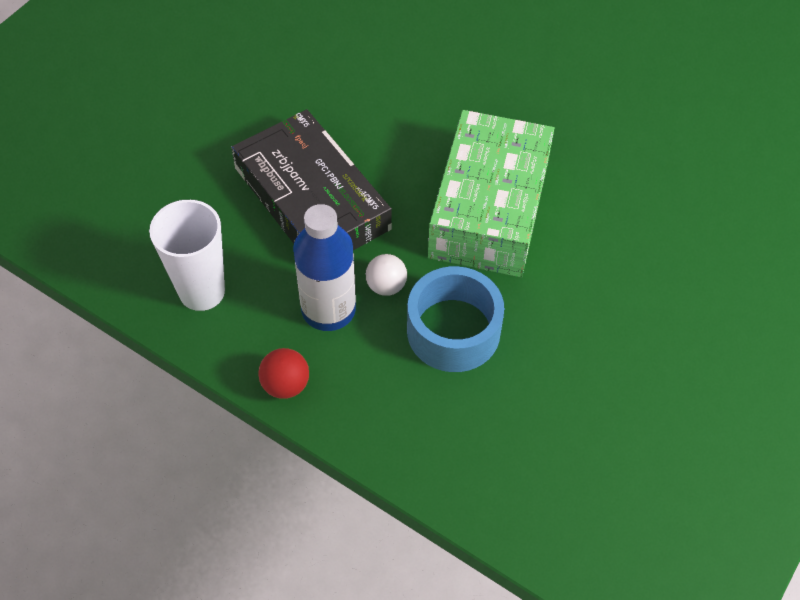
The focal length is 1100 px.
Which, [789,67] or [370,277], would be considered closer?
[370,277]

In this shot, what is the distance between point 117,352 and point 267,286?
1.027 m

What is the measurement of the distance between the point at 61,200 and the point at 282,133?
255 mm

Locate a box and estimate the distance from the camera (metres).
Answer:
(490,193), 1.145 metres

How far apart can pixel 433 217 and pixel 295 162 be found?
175mm

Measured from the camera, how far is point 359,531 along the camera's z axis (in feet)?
6.267

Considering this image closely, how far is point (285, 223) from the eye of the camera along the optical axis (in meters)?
1.173

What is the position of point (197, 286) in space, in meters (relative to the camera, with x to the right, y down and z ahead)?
(-0.201, -0.013, 1.094)

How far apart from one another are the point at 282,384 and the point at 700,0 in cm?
75.5

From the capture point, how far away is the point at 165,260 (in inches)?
41.67

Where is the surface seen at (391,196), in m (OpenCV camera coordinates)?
(-0.009, -0.115, 1.222)

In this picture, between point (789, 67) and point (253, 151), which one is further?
point (789, 67)

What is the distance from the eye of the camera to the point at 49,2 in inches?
54.38

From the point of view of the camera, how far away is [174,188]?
4.020 feet

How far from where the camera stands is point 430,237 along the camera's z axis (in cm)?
114.4

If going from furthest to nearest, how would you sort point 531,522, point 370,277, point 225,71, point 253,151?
point 225,71, point 253,151, point 370,277, point 531,522

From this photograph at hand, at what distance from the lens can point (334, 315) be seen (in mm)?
1105

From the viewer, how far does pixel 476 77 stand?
1319mm

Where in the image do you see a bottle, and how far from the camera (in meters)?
(325, 270), 1.036 meters
